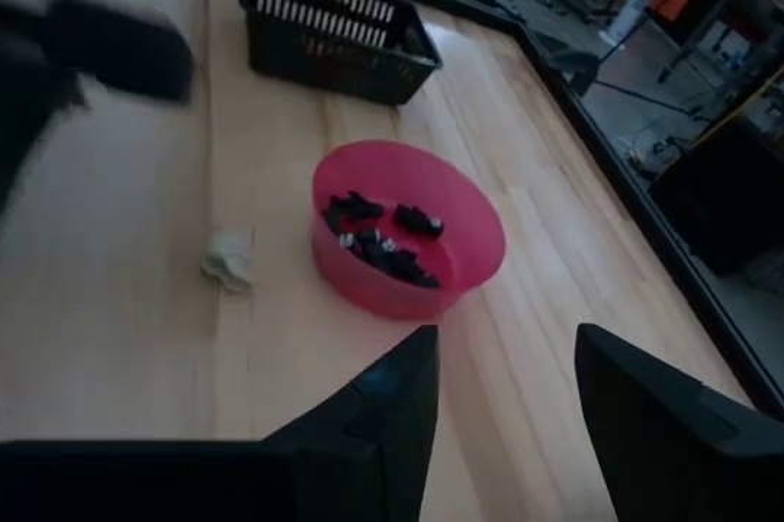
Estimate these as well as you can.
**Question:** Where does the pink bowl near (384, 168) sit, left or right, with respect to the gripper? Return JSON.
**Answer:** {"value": "left"}

